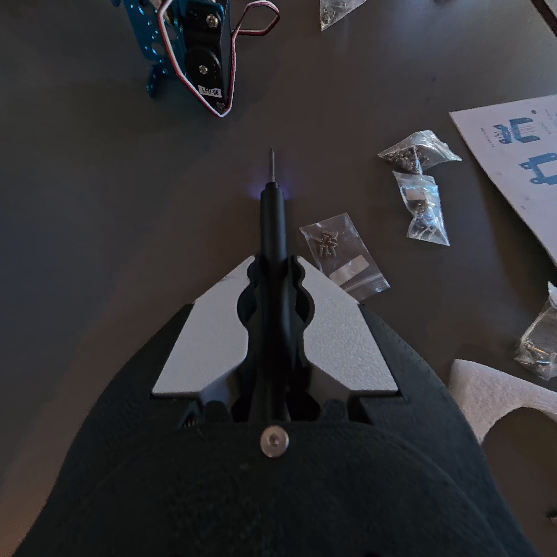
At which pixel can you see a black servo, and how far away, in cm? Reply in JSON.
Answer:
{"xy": [208, 57], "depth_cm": 13.4}

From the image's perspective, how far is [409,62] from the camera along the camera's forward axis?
22.2cm

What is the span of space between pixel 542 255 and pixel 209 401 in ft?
0.874

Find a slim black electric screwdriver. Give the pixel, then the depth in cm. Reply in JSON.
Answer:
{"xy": [272, 229], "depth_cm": 14.7}

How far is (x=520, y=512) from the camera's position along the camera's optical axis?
0.138 meters

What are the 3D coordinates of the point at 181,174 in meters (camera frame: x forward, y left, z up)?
(0.164, 0.068, 0.073)

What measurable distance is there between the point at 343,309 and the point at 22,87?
0.262 meters

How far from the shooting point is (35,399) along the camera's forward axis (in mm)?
121

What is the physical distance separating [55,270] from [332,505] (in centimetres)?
17.6

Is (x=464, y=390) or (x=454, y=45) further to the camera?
(x=454, y=45)

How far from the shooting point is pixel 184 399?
0.062 m

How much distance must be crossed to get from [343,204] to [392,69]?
15.6cm

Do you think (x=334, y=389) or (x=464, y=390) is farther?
(x=464, y=390)

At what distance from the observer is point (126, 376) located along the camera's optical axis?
6.8cm

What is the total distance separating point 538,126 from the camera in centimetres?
22.2

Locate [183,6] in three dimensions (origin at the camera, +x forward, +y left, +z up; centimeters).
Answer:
(12.6, 5.1, 14.6)

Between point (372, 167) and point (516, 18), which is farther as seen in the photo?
point (516, 18)

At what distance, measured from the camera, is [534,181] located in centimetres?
19.9

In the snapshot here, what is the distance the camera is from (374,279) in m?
0.163
